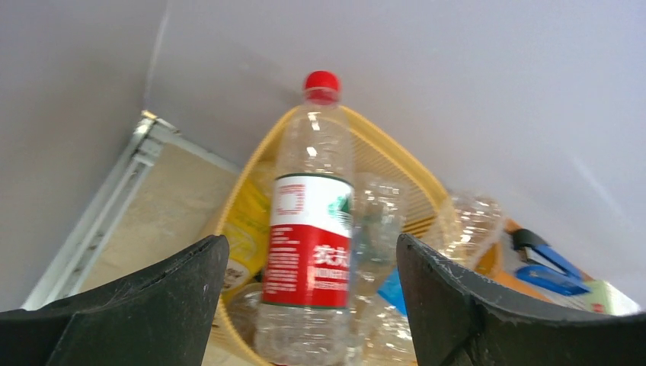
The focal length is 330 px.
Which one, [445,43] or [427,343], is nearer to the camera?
[427,343]

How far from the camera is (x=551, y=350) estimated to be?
0.050 metres

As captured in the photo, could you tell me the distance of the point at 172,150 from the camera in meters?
0.526

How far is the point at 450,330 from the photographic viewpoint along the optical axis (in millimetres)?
85

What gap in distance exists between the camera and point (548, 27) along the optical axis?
0.921ft

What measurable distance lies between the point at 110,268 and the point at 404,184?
0.388 meters

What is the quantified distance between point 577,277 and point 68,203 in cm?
67.2

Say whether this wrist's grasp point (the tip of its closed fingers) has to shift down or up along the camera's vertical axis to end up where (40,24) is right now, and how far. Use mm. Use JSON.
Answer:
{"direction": "up", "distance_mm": 127}

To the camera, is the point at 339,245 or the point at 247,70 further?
the point at 247,70

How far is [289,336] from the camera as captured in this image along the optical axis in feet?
0.691

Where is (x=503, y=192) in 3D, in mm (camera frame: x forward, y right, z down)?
(474, 256, 9)

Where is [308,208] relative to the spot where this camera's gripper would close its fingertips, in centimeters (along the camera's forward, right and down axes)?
(7.9, -0.6, -0.9)

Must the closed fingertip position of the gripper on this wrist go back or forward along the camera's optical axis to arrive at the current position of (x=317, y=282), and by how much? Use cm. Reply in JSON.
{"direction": "forward", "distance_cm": 6.8}

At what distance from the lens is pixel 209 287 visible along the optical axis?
0.406ft

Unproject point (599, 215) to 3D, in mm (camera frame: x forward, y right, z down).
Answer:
(470, 395, 42)

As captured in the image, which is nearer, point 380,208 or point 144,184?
point 380,208

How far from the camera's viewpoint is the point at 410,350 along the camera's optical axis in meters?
0.297

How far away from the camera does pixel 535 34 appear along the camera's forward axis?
28.8 cm

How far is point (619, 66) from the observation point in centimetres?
29.4

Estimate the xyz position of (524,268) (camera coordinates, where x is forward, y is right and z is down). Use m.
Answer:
(0.406, 0.246, 0.102)

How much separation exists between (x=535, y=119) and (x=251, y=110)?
1.140 feet

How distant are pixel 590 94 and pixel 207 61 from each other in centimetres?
41.5

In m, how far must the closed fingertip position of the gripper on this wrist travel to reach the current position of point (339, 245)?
0.086

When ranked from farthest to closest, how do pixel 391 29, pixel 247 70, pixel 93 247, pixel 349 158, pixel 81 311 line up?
pixel 93 247
pixel 247 70
pixel 391 29
pixel 349 158
pixel 81 311

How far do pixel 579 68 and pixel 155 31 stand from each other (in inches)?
17.50

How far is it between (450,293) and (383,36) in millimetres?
290

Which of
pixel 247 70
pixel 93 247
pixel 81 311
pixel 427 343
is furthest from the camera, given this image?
pixel 93 247
